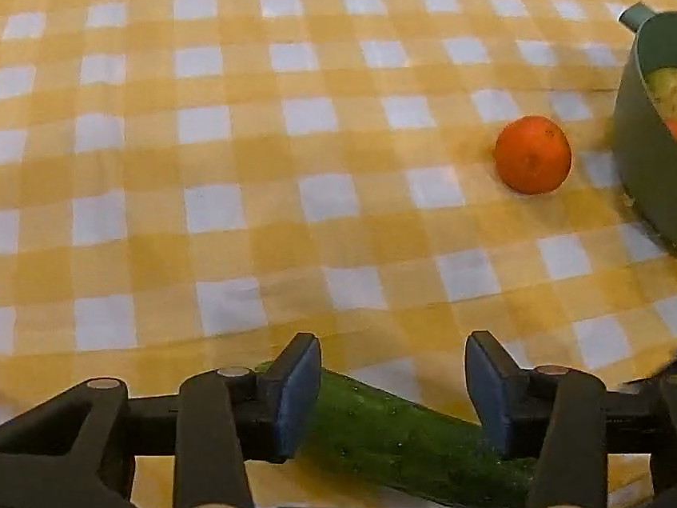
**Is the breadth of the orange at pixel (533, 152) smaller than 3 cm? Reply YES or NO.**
NO

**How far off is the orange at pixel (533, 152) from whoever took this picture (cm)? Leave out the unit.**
33.2

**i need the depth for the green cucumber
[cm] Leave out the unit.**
22.2

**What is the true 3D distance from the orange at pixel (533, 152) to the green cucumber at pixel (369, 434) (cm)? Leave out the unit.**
18.6

